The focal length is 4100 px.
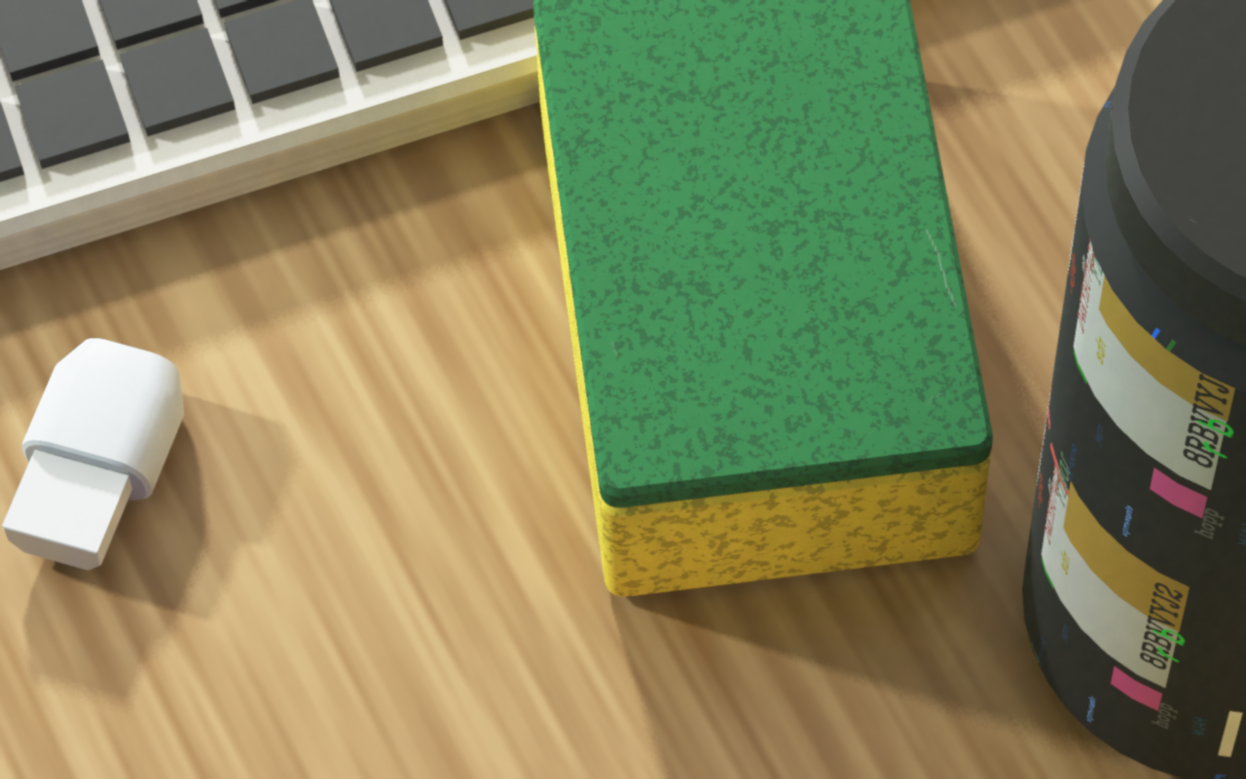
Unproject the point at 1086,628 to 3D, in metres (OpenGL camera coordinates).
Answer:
(0.072, -0.037, -0.634)

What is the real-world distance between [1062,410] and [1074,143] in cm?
12.9

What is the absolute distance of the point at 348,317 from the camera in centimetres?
70.7

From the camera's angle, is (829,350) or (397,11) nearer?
(829,350)

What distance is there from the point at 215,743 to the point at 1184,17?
215 millimetres

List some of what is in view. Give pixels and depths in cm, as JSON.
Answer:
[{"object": "sponge", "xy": [760, 288], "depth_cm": 66.2}]

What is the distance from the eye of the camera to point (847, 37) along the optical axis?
68.5 centimetres

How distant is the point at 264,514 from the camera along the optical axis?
69.0cm

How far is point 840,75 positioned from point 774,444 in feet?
0.230

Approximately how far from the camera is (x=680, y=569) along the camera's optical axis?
0.672 meters

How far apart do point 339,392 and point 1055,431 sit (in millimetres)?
145

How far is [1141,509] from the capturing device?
1.932ft

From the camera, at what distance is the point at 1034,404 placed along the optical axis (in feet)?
2.284

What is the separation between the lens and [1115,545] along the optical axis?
1.983ft

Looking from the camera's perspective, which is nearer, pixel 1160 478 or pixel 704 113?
pixel 1160 478

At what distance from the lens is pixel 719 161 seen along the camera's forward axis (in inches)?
26.54

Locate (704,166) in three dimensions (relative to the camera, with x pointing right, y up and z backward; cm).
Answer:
(1.3, 3.7, -67.4)
